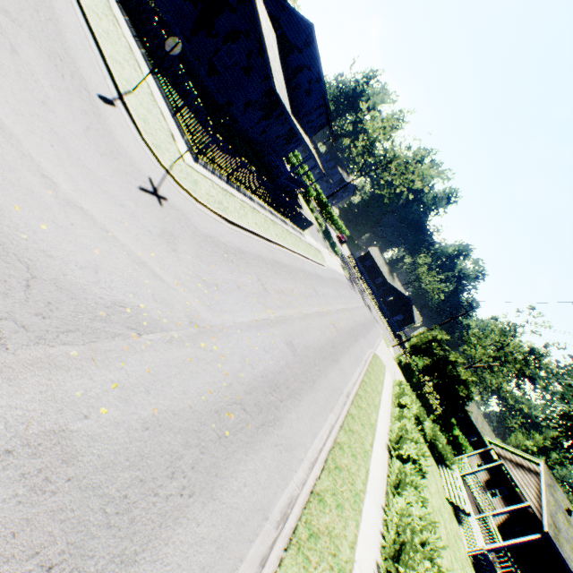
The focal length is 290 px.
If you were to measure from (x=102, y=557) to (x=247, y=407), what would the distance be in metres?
3.65

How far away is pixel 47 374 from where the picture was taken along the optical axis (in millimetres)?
3594

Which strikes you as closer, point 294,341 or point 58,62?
point 58,62

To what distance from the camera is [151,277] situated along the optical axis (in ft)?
20.1

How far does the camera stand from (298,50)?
26.9 meters

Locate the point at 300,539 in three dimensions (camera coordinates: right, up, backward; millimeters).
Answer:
(278, -5062, -5734)

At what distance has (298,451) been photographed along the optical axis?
24.6 ft

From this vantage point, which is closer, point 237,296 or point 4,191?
point 4,191

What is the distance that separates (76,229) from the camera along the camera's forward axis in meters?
5.10

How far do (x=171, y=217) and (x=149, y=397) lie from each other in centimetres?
519

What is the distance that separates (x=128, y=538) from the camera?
3.45 metres

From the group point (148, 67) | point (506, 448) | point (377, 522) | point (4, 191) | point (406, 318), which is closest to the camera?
point (4, 191)

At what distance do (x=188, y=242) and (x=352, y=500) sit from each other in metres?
8.85

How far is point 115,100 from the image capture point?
8898 millimetres

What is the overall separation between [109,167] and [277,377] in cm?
699

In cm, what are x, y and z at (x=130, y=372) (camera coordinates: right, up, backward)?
(-249, -138, -457)

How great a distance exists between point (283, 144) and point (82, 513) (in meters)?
35.9

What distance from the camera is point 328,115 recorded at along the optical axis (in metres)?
31.4

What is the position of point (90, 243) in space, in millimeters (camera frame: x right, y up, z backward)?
(-3553, 772, -5203)

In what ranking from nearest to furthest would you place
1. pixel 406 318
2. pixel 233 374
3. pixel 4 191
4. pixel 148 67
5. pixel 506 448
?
pixel 4 191, pixel 233 374, pixel 148 67, pixel 506 448, pixel 406 318

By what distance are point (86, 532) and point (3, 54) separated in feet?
28.2

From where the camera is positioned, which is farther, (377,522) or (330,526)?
(377,522)

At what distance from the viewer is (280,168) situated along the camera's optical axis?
29.8m
